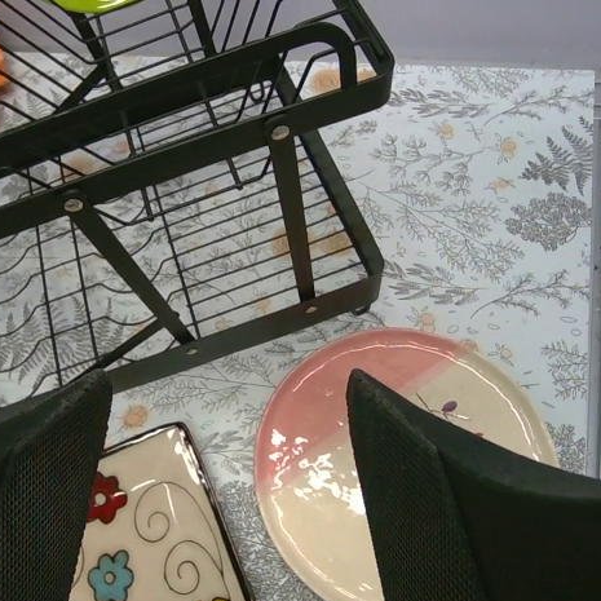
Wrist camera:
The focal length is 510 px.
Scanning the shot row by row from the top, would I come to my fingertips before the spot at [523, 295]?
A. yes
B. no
B
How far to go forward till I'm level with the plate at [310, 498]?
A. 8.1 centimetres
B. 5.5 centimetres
B
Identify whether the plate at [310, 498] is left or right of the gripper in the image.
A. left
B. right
B
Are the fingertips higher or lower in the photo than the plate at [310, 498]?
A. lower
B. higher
B
